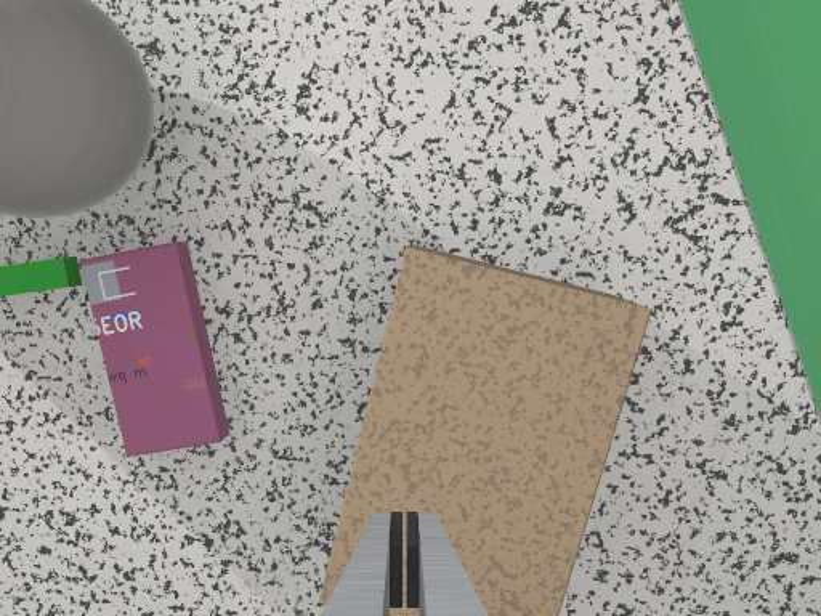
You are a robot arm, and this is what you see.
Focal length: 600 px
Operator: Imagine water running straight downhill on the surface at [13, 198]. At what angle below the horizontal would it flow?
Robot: roughly 63 degrees
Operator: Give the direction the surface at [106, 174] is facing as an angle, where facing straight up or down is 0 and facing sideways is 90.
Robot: roughly 83 degrees
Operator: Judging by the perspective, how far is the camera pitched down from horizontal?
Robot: roughly 82 degrees
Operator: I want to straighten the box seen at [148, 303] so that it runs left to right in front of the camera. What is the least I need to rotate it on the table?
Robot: roughly 80 degrees
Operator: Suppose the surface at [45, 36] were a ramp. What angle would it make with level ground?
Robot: roughly 50 degrees
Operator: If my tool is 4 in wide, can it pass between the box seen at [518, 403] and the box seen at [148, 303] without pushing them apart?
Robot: no
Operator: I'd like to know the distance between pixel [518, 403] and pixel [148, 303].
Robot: roughly 5 in
